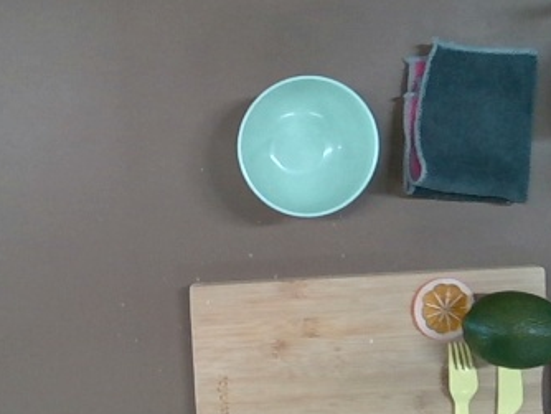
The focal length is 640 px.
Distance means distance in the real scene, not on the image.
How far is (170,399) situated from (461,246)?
0.310 meters

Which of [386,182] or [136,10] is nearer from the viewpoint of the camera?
[136,10]

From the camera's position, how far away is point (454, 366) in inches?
24.11

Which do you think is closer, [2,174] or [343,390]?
[2,174]

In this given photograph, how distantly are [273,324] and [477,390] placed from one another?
0.199 m

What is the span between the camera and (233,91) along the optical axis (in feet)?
1.945

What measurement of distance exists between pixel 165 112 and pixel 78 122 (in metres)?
0.082

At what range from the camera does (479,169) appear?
599 mm

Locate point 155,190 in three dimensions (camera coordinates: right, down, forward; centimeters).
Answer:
(-11.2, -1.5, 59.0)

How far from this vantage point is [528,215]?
0.634 metres

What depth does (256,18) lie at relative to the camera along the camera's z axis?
0.591 meters

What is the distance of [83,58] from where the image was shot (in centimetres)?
57.4

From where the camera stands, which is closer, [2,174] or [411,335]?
[2,174]

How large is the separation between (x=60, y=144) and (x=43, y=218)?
0.072m

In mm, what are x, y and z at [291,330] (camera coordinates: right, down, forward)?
(13, 114, 599)

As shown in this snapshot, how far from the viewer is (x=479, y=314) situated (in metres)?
0.580

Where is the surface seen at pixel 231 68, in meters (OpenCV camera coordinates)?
(-0.041, -0.128, 0.591)

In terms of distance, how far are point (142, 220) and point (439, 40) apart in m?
0.317

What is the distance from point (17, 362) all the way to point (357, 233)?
346 millimetres

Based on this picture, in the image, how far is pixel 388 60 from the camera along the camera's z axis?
0.609m

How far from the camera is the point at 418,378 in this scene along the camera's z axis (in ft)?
2.021
